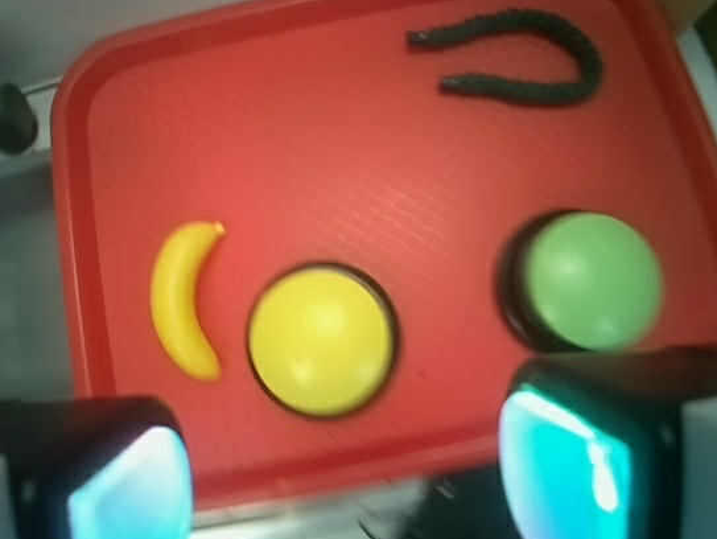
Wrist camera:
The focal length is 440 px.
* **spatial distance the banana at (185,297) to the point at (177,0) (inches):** 8
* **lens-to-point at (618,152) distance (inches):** 10
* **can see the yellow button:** Yep
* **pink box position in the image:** Pink box not found
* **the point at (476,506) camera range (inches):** 9
